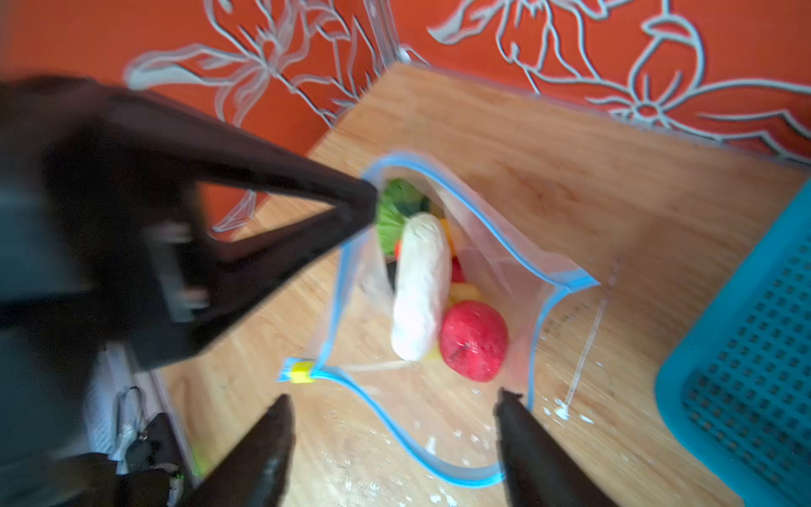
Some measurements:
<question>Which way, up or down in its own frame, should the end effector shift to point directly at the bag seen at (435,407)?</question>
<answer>down</answer>
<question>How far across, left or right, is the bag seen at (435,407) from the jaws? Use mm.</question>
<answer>48 millimetres right</answer>
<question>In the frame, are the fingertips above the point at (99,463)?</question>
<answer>yes</answer>
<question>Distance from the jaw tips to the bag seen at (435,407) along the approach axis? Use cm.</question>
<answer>14.9 centimetres</answer>
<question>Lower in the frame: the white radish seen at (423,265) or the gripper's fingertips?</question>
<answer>the gripper's fingertips</answer>
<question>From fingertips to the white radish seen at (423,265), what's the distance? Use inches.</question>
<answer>6.2 inches</answer>
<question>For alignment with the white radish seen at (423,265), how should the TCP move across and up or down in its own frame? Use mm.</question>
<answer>27 millimetres right and 38 millimetres down</answer>
